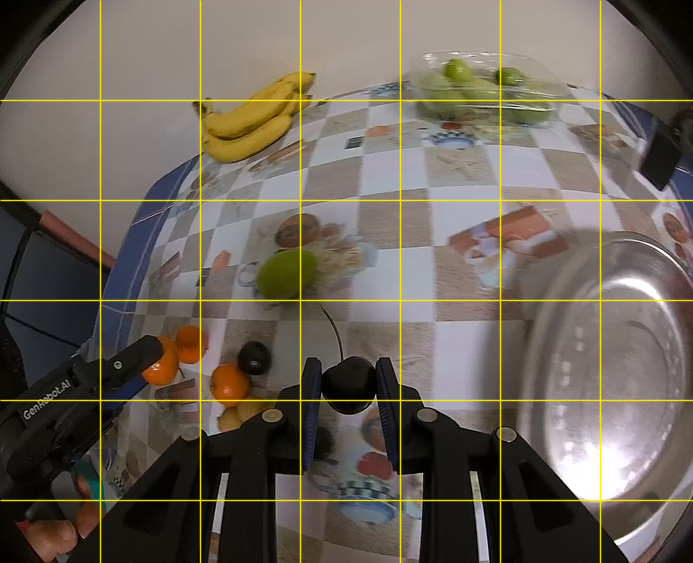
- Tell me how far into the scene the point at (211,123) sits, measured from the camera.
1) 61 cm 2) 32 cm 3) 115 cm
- 2)
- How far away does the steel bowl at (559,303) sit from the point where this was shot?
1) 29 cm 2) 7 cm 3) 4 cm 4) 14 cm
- 4)
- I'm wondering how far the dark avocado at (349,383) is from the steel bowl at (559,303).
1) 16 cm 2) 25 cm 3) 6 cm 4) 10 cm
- 1)
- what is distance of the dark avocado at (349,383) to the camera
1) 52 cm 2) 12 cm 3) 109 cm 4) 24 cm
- 2)
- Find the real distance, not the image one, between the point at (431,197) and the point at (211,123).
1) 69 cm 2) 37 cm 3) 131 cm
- 2)
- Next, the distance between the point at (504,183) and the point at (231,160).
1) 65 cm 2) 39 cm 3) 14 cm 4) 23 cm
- 2)
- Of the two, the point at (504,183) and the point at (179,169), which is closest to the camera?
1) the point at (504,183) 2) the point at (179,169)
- 1)
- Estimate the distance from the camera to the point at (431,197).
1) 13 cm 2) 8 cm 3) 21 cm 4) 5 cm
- 3)
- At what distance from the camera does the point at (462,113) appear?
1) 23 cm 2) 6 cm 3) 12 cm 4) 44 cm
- 1)
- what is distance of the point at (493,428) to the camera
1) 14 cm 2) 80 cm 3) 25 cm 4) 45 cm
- 1)
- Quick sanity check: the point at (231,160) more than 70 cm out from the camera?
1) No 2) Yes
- 1)
